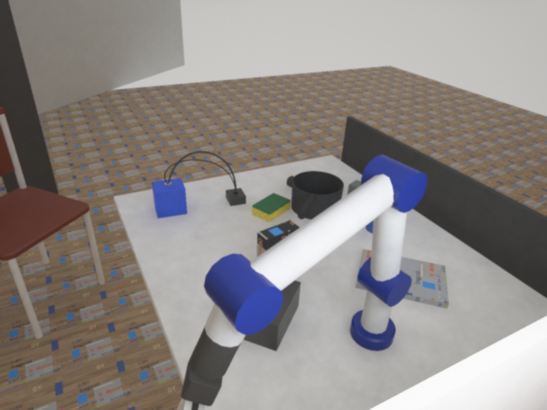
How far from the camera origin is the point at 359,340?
890mm

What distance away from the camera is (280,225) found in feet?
3.325

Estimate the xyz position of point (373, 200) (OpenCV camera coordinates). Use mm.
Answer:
(156, -7, 641)

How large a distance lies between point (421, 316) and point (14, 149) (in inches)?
73.01

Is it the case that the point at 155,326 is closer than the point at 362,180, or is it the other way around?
the point at 362,180

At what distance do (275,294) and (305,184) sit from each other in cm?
93.7

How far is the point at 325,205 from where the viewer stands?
1.300 m

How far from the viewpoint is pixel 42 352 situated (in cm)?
172.6

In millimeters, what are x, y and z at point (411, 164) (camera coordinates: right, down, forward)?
(492, -144, 1462)

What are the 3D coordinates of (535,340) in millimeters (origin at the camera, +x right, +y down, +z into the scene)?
(292, 151, 458)

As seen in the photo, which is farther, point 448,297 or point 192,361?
point 448,297

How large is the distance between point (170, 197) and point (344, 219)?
0.789 meters

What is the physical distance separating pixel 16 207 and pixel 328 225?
173.6cm

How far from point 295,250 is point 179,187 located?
79.1 centimetres

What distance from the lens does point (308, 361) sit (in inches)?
33.91

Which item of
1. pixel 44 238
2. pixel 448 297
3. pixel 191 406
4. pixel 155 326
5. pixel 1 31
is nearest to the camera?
pixel 191 406

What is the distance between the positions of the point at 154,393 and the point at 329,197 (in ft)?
3.360

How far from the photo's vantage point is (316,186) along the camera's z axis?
145.0cm

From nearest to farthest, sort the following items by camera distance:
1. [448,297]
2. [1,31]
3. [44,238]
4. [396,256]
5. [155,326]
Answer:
[396,256] < [448,297] < [44,238] < [155,326] < [1,31]

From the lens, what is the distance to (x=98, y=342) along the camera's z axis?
5.850ft

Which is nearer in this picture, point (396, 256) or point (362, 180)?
point (362, 180)

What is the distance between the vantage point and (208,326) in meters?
0.555

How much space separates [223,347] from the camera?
54.9cm
